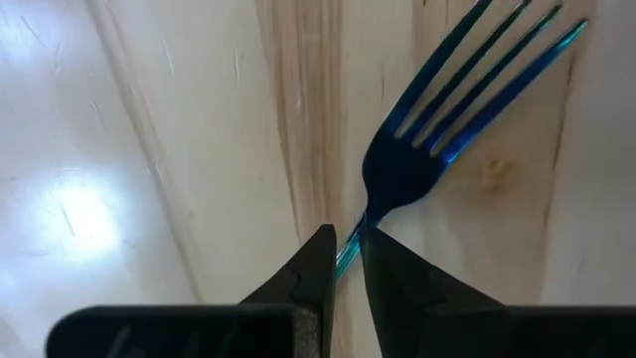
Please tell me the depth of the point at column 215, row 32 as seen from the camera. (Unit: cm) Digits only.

9.7

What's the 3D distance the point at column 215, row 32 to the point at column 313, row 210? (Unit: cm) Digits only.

6.6

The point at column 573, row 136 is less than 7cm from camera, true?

No.

